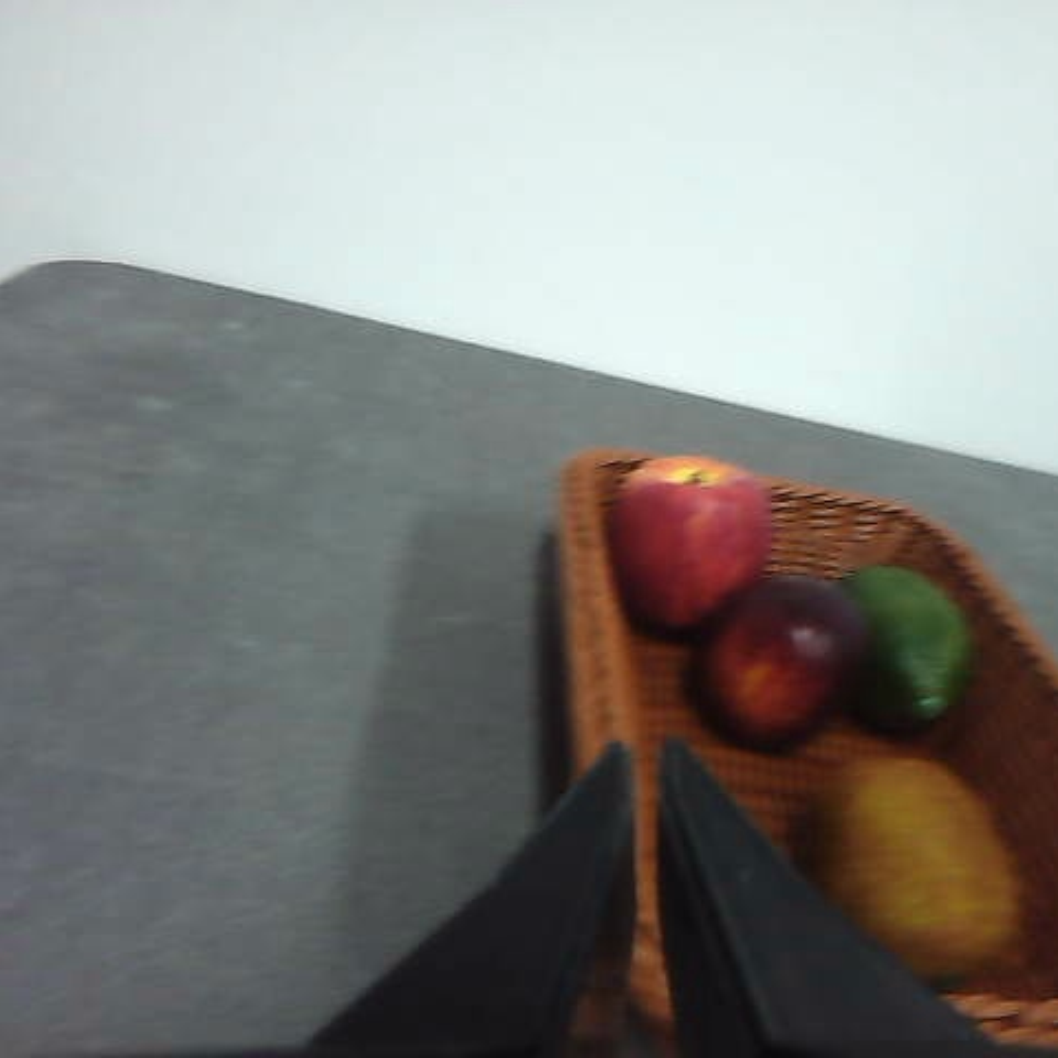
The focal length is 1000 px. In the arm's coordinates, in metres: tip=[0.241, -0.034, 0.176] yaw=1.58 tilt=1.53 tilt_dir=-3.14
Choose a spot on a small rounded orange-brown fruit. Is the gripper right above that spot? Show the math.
Small rounded orange-brown fruit: at (920, 862)
Spot straight below the gripper: below the picture
Error right in the picture ≈ 0.103 m
Error up in the picture ≈ 0.122 m
Picture right, in the arm's axes = (cos(yaw), sin(yaw)) = (cos(1.58), sin(1.58)) = (-0.009, 1.000)
Picture up, in the arm's axes = (-sin(yaw), cos(yaw)) = (-1.000, -0.009)
Move = error right × picture right + error up × picture up = 0.103 × (-0.009, 1.000) + 0.122 × (-1.000, -0.009) = (-0.123, 0.102) m
Goal = tip + move = (0.241, -0.034) + (-0.123, 0.102) = (0.118, 0.068) m
Distance to move = √((-0.123)² + 0.102²) = 0.160 m
Lined up (within 0.02 m)? 0.160 ≥ 0.02, so no
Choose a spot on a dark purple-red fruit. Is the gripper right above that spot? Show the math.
Dark purple-red fruit: at (779, 655)
Spot straight below the gripper: below the picture
Error right in the picture ≈ 0.069 m
Error up in the picture ≈ 0.206 m
Picture right, in the arm's axes = (cos(yaw), sin(yaw)) = (cos(1.58), sin(1.58)) = (-0.009, 1.000)
Picture up, in the arm's axes = (-sin(yaw), cos(yaw)) = (-1.000, -0.009)
Move = error right × picture right + error up × picture up = 0.069 × (-0.009, 1.000) + 0.206 × (-1.000, -0.009) = (-0.207, 0.067) m
Goal = tip + move = (0.241, -0.034) + (-0.207, 0.067) = (0.034, 0.033) m
Distance to move = √((-0.207)² + 0.067²) = 0.218 m
Lined up (within 0.02 m)? 0.218 ≥ 0.02, so no
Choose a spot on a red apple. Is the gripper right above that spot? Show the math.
Red apple: at (688, 538)
Spot straight below the gripper: below the picture
Error right in the picture ≈ 0.034 m
Error up in the picture ≈ 0.260 m
Picture right, in the arm's axes = (cos(yaw), sin(yaw)) = (cos(1.58), sin(1.58)) = (-0.009, 1.000)
Picture up, in the arm's axes = (-sin(yaw), cos(yaw)) = (-1.000, -0.009)
Move = error right × picture right + error up × picture up = 0.034 × (-0.009, 1.000) + 0.260 × (-1.000, -0.009) = (-0.260, 0.032) m
Goal = tip + move = (0.241, -0.034) + (-0.260, 0.032) = (-0.019, -0.002) m
Distance to move = √((-0.260)² + 0.032²) = 0.262 m
Lined up (within 0.02 m)? 0.262 ≥ 0.02, so no
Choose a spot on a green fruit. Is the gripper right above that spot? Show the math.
Green fruit: at (909, 642)
Spot straight below the gripper: below the picture
Error right in the picture ≈ 0.125 m
Error up in the picture ≈ 0.237 m
Picture right, in the arm's axes = (cos(yaw), sin(yaw)) = (cos(1.58), sin(1.58)) = (-0.009, 1.000)
Picture up, in the arm's axes = (-sin(yaw), cos(yaw)) = (-1.000, -0.009)
Move = error right × picture right + error up × picture up = 0.125 × (-0.009, 1.000) + 0.237 × (-1.000, -0.009) = (-0.238, 0.123) m
Goal = tip + move = (0.241, -0.034) + (-0.238, 0.123) = (0.003, 0.089) m
Distance to move = √((-0.238)² + 0.123²) = 0.268 m
Lined up (within 0.02 m)? 0.268 ≥ 0.02, so no
